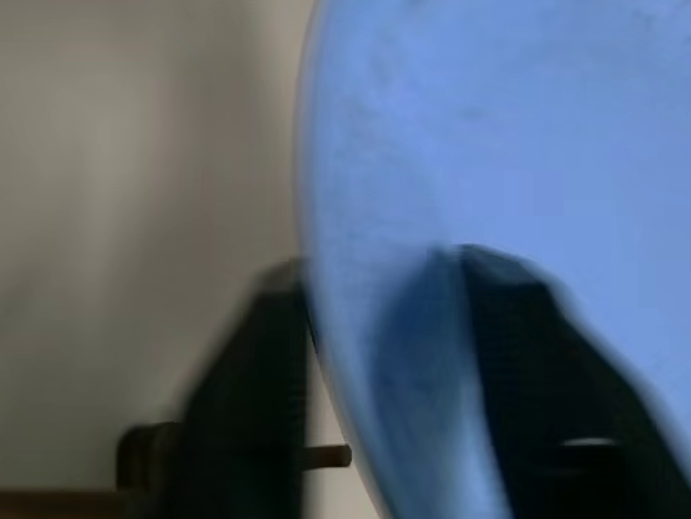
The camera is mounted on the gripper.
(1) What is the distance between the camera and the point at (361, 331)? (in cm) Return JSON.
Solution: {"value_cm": 9}
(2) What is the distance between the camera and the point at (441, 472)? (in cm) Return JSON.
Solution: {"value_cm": 9}
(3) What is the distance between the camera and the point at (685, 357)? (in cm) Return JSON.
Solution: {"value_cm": 13}
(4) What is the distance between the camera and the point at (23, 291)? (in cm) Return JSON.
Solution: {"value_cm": 20}
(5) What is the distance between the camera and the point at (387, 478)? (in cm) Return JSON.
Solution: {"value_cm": 8}
